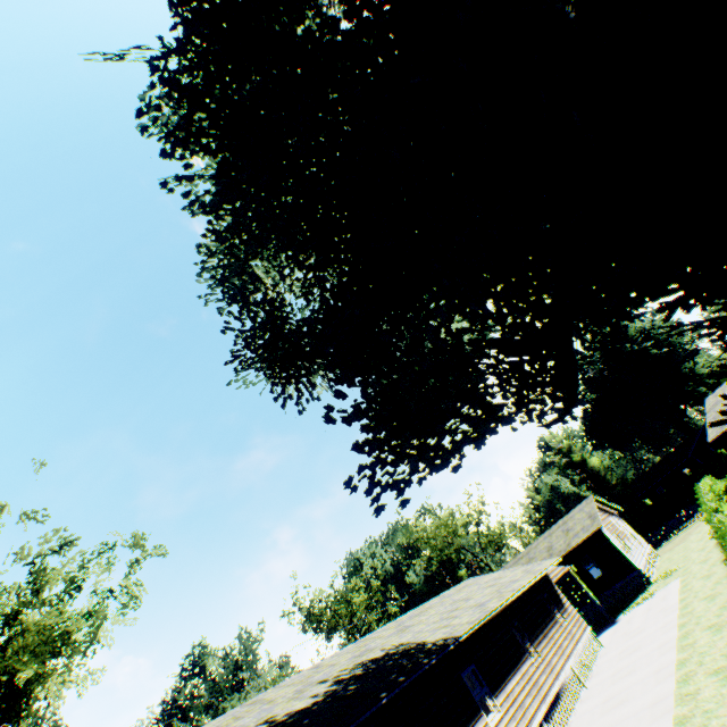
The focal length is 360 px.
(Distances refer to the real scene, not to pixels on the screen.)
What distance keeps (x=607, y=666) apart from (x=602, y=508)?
66.3 feet

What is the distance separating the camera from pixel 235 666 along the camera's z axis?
244 ft

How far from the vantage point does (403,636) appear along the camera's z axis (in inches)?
607

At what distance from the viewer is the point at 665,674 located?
13.1 m

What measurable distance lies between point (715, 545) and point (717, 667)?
17.5 metres

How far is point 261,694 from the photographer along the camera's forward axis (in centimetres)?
1348

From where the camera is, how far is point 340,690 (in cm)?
1122

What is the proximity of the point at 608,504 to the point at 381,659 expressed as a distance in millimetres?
32813

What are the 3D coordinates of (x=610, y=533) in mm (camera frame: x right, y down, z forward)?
(20210, 13892, 29734)

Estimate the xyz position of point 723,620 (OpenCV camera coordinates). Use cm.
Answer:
(1351, 967, 1366)

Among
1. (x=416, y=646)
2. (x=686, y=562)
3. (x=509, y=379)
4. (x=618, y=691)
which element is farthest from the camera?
(x=686, y=562)

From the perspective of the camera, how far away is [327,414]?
13617 millimetres

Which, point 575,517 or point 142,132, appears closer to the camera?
point 142,132

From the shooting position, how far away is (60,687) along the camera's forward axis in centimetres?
1408

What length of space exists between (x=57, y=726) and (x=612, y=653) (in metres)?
79.3

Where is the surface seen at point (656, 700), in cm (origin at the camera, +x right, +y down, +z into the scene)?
(959, 1105, 1192)

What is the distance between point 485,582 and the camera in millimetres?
22734

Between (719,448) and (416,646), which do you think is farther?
(719,448)

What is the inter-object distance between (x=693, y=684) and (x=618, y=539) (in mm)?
22609

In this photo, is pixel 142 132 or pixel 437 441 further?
pixel 142 132

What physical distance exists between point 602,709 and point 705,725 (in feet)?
20.6

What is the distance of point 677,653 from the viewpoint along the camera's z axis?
45.3ft

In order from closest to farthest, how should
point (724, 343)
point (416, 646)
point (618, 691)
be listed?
1. point (724, 343)
2. point (416, 646)
3. point (618, 691)
